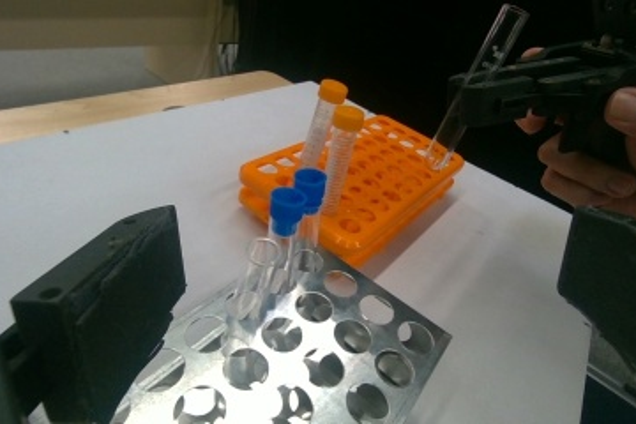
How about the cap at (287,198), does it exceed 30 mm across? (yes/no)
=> no
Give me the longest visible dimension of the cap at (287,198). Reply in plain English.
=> The estimate for the length of the cap at (287,198) is 21 mm.
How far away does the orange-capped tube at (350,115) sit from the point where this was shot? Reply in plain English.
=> The range from the camera to the orange-capped tube at (350,115) is 249 mm.
